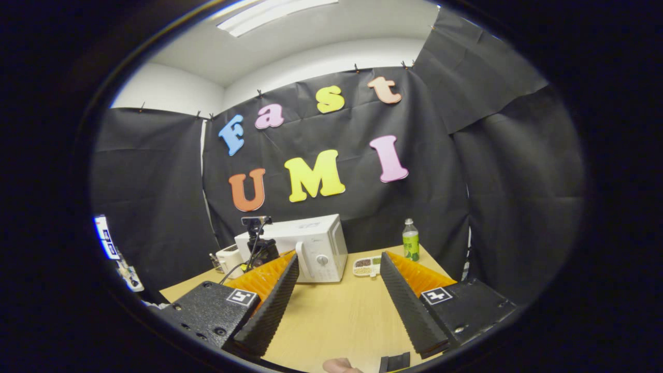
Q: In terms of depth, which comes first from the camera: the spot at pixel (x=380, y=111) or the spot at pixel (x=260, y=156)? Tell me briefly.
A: It looks like the spot at pixel (x=380, y=111) is nearer.
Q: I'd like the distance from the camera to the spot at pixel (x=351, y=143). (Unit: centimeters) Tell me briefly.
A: It's roughly 91.6 centimeters from the lens.
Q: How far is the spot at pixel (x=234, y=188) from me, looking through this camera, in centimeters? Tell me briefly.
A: That's 98.7 centimeters.
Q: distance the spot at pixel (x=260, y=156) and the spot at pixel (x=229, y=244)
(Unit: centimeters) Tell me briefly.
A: Roughly 73.5 centimeters in a straight line.
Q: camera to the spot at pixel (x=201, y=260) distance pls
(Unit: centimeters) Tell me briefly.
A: Close to 82.9 centimeters.
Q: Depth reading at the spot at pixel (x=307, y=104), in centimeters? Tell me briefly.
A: Its depth is about 96.2 centimeters.
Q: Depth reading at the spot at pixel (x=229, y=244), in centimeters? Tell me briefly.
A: It's roughly 95.7 centimeters from the lens.
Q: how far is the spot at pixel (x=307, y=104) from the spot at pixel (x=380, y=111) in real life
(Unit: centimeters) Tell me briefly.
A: That's roughly 48.1 centimeters.
